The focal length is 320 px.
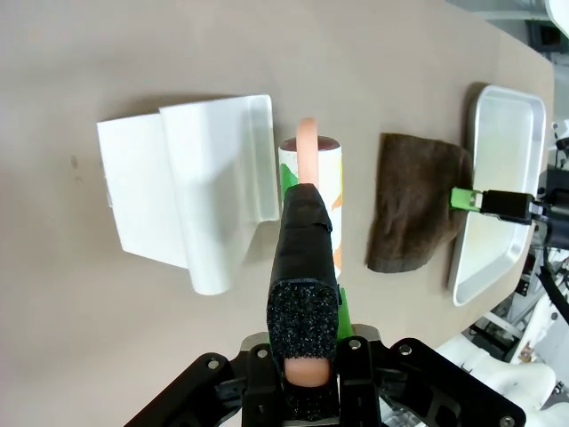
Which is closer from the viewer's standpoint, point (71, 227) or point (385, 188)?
point (71, 227)

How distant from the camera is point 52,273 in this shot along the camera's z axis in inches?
8.38

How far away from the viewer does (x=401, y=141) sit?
0.328 m

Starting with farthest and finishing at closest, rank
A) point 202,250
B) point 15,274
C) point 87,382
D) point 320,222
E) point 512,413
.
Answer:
point 87,382 → point 15,274 → point 202,250 → point 320,222 → point 512,413

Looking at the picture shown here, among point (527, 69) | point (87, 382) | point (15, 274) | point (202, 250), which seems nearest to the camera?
point (202, 250)

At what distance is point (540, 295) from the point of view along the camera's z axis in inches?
61.14

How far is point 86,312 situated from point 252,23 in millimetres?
283

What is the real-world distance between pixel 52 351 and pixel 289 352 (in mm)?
276

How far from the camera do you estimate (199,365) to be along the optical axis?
0.098 metres

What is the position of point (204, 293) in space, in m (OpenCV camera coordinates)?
(-0.051, 0.037, 0.183)

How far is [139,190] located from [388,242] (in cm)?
27.6

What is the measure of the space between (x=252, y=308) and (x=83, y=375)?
0.637 feet

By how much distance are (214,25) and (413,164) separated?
0.842 ft

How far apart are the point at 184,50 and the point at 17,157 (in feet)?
0.497

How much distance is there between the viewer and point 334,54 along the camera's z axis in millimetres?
266

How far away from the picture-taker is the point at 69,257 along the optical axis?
0.217 meters

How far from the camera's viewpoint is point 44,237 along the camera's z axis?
201 millimetres

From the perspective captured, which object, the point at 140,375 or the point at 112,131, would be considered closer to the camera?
the point at 112,131

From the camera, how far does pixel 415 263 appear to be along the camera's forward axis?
38.3 centimetres

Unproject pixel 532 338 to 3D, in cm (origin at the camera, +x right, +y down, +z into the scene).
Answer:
(168.7, 75.5, 171.3)

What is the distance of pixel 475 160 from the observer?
0.388 m

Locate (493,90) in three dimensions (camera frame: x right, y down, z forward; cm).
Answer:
(29.1, -20.1, 36.7)

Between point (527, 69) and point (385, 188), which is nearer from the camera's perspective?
point (385, 188)
